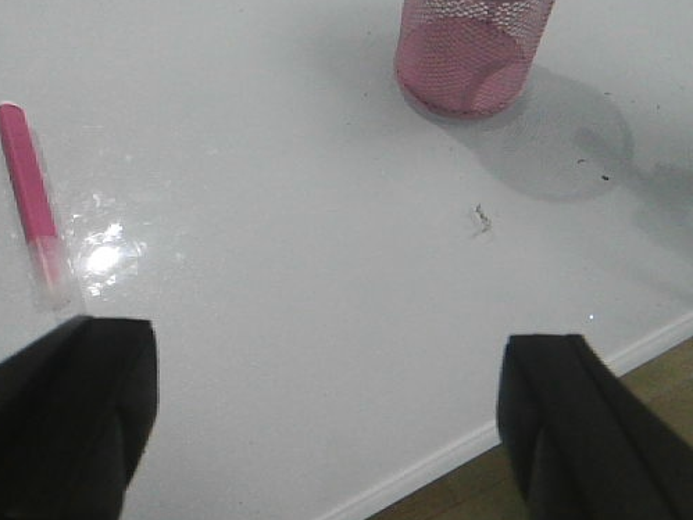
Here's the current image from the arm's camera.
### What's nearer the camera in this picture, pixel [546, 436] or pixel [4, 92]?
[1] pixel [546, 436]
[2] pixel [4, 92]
[1] pixel [546, 436]

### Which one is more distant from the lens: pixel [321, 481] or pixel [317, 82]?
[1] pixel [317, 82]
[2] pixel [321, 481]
[1] pixel [317, 82]

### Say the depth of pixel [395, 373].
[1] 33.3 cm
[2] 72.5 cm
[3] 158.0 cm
[1] 33.3 cm

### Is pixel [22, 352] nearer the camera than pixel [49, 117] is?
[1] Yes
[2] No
[1] Yes

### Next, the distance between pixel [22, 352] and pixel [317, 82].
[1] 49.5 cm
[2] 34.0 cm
[2] 34.0 cm

